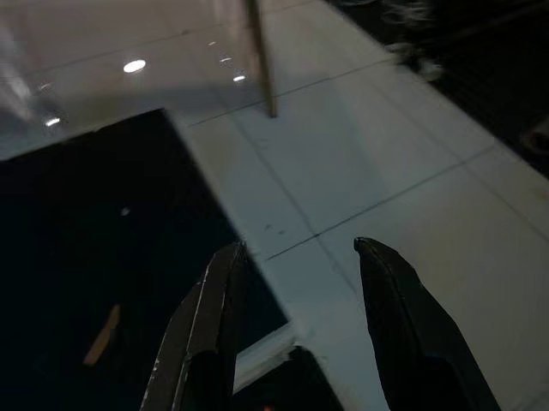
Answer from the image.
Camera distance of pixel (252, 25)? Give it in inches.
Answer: Depth: 37.6 in.
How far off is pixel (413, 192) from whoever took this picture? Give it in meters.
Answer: The camera is 1.007 m from pixel (413, 192).
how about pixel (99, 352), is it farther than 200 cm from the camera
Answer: No
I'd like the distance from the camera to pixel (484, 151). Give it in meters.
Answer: That's 1.099 m.
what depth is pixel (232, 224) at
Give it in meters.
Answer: Its depth is about 0.933 m.
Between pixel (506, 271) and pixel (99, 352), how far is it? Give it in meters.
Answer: Close to 0.988 m.
